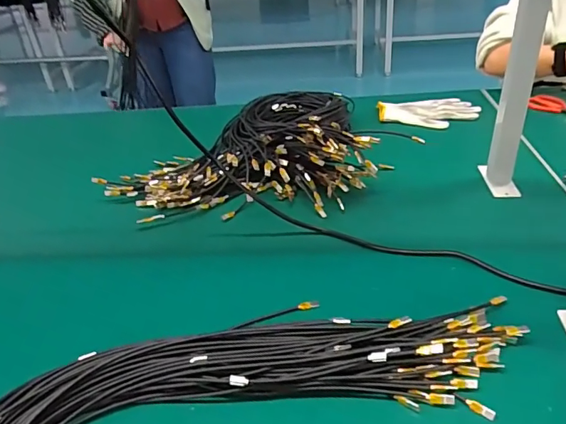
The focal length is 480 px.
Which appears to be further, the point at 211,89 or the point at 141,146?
the point at 211,89

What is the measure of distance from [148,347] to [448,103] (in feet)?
2.732

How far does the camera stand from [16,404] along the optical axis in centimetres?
43.9

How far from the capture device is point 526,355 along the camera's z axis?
0.465 metres

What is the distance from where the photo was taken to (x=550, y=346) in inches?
18.53

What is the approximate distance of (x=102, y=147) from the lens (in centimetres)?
138.0

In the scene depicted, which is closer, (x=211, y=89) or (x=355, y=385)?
(x=355, y=385)

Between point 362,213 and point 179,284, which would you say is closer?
point 362,213

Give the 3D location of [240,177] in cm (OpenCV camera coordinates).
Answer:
(-6.7, -5.5, 76.2)

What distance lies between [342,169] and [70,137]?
2.823ft

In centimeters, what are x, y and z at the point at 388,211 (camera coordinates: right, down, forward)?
(15.7, -0.1, 70.9)

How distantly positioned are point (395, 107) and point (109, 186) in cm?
59.3

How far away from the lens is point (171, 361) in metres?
0.462

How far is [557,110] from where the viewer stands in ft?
3.195

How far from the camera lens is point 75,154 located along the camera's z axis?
4.299 feet

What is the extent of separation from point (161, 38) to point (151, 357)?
172.2cm

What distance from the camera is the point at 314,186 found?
0.756 metres

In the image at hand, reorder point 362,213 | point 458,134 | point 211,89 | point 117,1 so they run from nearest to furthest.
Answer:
point 362,213, point 458,134, point 117,1, point 211,89

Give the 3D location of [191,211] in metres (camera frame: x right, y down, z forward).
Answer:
(-0.144, -0.001, 0.754)

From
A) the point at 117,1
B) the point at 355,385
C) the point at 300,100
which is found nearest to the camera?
the point at 355,385

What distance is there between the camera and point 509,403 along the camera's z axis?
42.1 centimetres

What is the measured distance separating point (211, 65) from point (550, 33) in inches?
55.01

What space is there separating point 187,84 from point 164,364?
5.903 ft
